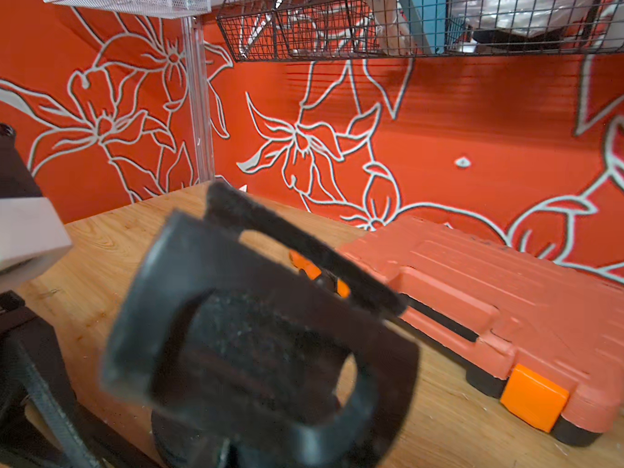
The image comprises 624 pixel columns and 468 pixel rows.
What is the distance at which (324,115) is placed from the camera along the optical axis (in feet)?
2.02

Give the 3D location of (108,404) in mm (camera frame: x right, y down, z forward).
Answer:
(-180, 141, 254)

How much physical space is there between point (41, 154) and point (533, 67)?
815 millimetres

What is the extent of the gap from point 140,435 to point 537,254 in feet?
1.78

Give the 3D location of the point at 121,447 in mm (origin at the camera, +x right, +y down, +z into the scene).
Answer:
(-140, 146, 213)

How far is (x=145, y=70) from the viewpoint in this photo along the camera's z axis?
0.67 m

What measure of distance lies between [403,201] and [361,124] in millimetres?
152

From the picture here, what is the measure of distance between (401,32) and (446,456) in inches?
16.69

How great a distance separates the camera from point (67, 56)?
54.3 cm

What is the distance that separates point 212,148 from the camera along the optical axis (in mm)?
834

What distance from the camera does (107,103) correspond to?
620 mm

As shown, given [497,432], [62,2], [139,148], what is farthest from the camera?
[139,148]

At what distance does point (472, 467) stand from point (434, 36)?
1.322 ft

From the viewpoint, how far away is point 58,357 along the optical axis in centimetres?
14.1

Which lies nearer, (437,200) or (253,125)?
(437,200)

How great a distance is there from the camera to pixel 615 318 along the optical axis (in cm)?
31.3

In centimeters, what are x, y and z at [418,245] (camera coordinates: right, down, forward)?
(13.7, 1.4, 42.2)

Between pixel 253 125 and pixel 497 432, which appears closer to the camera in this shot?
pixel 497 432

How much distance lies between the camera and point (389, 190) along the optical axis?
0.59m

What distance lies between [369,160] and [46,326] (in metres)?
0.54

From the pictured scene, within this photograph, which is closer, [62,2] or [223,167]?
[62,2]

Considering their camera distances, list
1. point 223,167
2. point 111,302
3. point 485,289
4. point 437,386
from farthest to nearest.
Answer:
point 223,167
point 111,302
point 485,289
point 437,386

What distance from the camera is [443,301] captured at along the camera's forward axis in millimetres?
342
